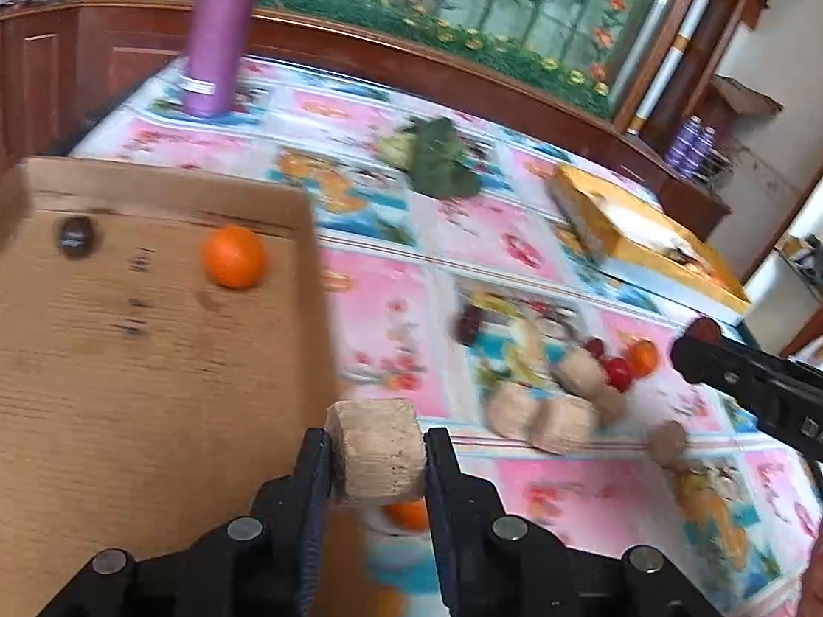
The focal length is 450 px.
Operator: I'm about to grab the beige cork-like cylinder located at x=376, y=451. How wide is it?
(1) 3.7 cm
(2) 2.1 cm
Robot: 2
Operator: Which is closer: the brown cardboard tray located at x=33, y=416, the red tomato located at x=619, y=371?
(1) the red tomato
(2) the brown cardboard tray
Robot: 2
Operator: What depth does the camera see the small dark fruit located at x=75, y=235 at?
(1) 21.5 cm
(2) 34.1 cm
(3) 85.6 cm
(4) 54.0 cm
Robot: 1
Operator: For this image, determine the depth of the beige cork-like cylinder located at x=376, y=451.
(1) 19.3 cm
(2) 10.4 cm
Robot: 2
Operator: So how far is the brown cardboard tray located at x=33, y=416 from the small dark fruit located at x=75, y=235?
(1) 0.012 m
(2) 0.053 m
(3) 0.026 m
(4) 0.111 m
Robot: 4
